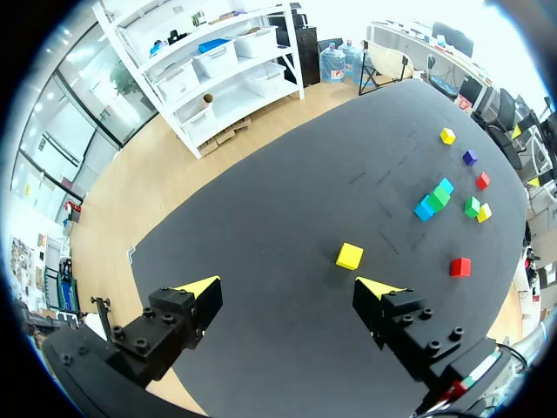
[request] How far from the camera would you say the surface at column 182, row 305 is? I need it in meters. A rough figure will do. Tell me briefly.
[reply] The surface at column 182, row 305 lies at roughly 0.06 m from the camera.
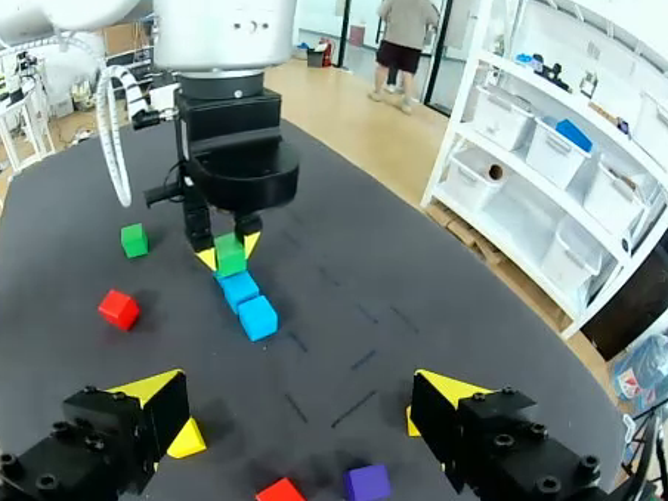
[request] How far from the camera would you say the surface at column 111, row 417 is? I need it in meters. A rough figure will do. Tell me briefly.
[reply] The surface at column 111, row 417 lies at roughly 0.06 m from the camera.
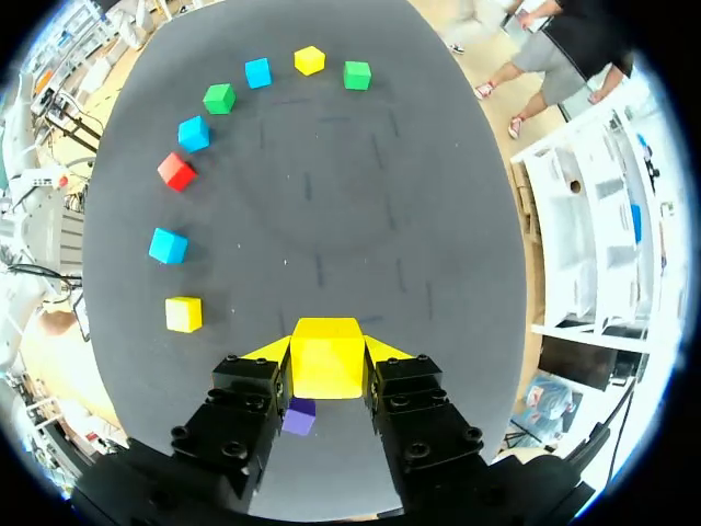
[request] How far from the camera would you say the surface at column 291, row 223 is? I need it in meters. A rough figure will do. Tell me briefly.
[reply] The surface at column 291, row 223 lies at roughly 0.23 m from the camera.
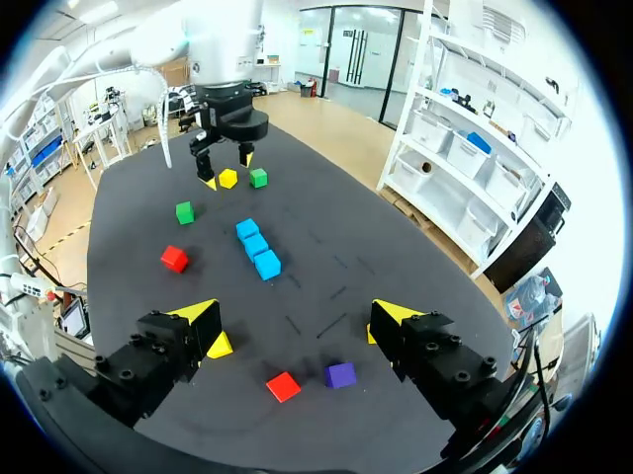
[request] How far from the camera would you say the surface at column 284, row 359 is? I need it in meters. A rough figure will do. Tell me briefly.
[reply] The surface at column 284, row 359 lies at roughly 0.24 m from the camera.
